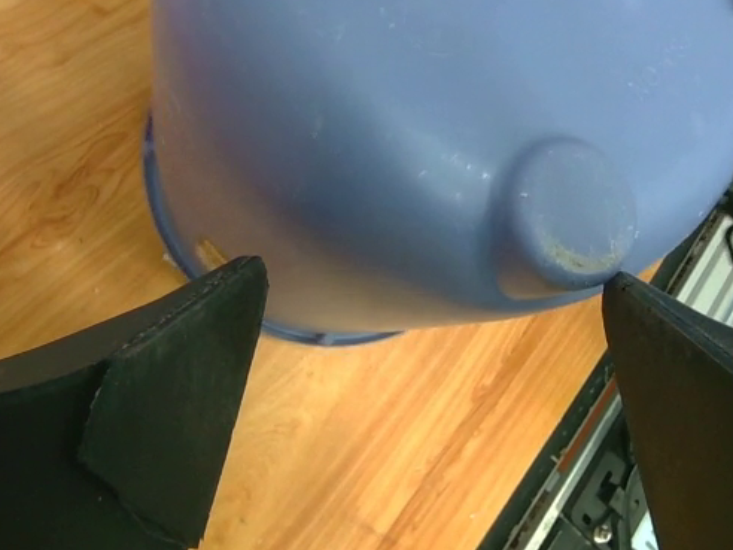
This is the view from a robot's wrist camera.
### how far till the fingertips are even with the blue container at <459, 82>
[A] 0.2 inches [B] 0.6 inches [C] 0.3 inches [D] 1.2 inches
D

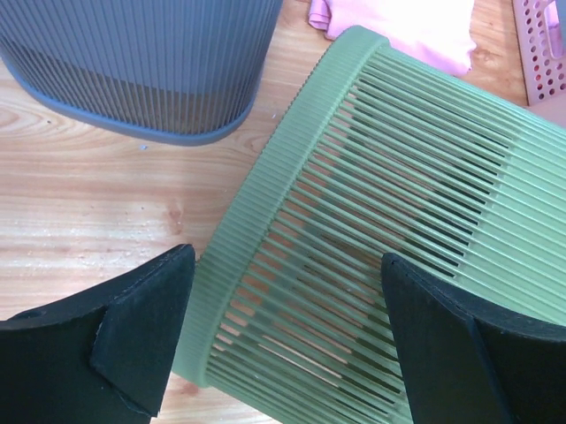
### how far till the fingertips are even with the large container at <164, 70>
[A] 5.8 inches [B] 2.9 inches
A

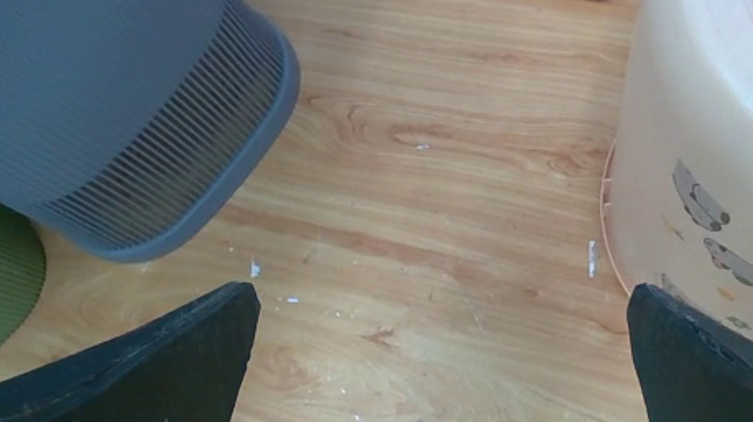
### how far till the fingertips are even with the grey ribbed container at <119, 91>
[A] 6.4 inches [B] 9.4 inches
B

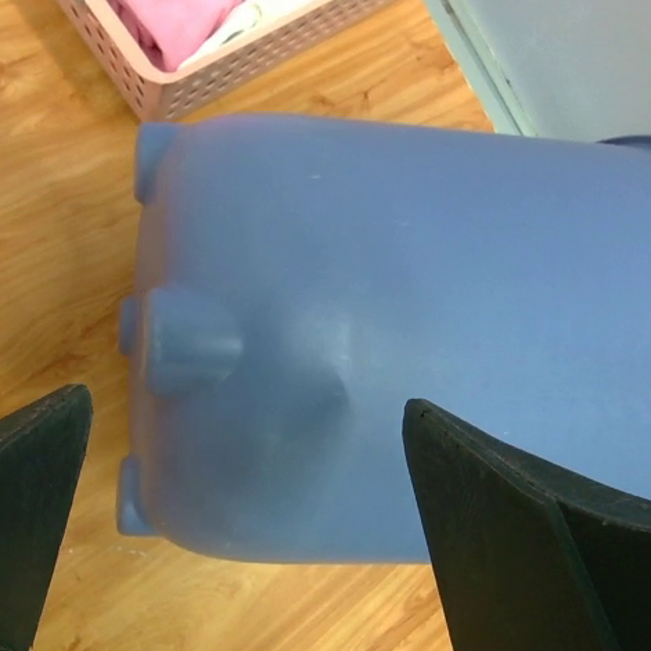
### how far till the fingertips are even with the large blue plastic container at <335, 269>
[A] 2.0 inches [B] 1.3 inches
A

